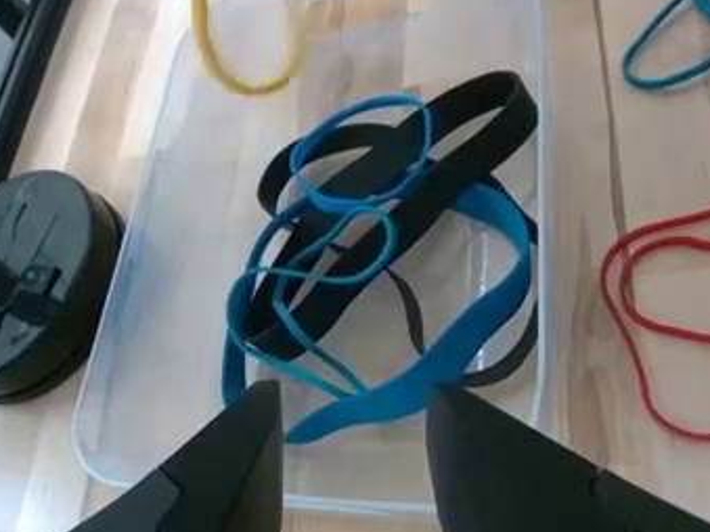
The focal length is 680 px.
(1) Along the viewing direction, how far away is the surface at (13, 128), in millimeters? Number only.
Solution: 439
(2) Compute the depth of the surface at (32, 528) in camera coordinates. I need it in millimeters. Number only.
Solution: 290
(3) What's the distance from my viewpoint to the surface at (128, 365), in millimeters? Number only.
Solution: 313
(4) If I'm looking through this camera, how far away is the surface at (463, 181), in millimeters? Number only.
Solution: 255
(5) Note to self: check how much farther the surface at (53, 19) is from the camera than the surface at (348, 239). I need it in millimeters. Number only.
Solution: 216
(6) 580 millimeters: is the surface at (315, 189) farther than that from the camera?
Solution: No
